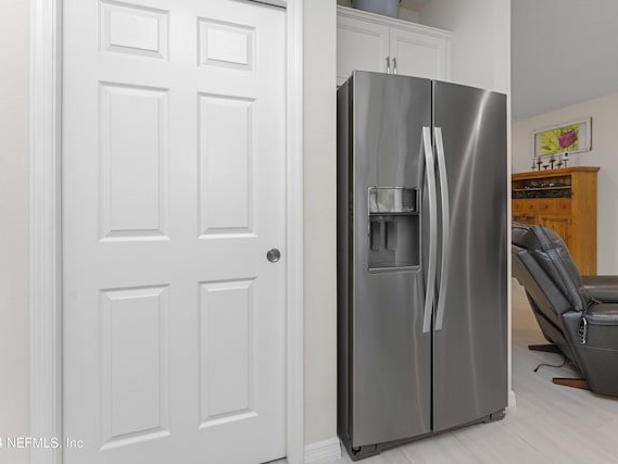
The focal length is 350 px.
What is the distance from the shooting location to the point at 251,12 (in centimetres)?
156

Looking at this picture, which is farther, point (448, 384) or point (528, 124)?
point (528, 124)

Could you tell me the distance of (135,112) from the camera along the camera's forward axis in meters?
1.40

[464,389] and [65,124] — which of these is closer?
[65,124]

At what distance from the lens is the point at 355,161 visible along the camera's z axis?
160cm

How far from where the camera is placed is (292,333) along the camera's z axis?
63.0 inches

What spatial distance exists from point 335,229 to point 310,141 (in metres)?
0.43

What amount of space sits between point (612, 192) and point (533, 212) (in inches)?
36.6

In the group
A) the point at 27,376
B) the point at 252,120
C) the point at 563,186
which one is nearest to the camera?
the point at 27,376

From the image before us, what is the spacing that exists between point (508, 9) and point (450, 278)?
1.66 metres

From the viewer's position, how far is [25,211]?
4.04ft

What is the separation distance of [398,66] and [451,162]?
2.72ft

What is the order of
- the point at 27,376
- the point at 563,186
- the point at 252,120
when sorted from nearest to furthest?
1. the point at 27,376
2. the point at 252,120
3. the point at 563,186

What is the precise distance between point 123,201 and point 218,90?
618 millimetres

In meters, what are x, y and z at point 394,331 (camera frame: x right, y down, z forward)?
(0.41, 0.48, 1.65)

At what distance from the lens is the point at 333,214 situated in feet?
5.51

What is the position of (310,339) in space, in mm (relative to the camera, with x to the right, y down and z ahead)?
(6, 507, 1635)

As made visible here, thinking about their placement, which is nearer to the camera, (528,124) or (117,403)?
(117,403)

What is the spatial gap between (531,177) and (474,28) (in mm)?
3927

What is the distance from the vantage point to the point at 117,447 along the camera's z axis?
1.40 m

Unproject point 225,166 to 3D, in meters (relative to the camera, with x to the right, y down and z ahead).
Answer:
(-0.37, -0.29, 1.54)

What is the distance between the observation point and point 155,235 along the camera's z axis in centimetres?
144

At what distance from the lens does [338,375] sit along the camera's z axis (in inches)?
69.8
